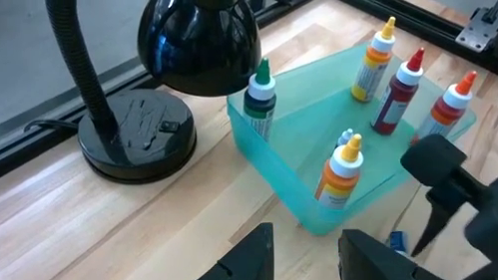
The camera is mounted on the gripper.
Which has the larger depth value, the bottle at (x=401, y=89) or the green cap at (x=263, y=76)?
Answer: The bottle
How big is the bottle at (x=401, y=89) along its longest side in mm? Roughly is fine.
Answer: Approx. 115 millimeters
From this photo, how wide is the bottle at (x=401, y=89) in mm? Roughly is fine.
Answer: Approx. 32 millimeters
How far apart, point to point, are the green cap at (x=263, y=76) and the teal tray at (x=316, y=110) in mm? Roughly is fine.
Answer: Approx. 146 millimeters
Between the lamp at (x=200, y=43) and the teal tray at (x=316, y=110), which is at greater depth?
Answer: The teal tray
